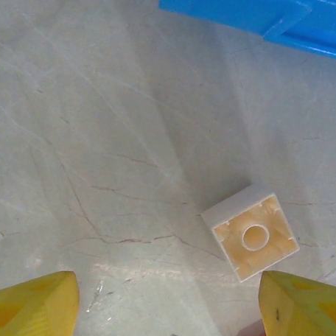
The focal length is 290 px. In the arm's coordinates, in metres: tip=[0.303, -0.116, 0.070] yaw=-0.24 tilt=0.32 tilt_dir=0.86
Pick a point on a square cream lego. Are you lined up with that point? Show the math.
Square cream lego: at (250, 232)
Where the gripper would land: (151, 231)
Gap right in the image ~ 0.042 m
Gap up in the image ~ 0.004 m
Image right, in the arm's axes = (cos(yaw), sin(yaw)) = (cos(-0.24), sin(-0.24)) = (0.971, -0.238)
Image up, in the arm's axes = (-sin(yaw), cos(yaw)) = (0.238, 0.971)
Move = gap right * image right + gap up * image up = 0.042 * (0.971, -0.238) + 0.004 * (0.238, 0.971) = (0.042, -0.006) m
Goal = tip + move = (0.303, -0.116) + (0.042, -0.006) = (0.345, -0.122) m
Distance to move = sqrt(0.042**2 + (-0.006)**2) = 0.042 m
Lined up (within 0.02 m)? 0.042 >= 0.02, so no
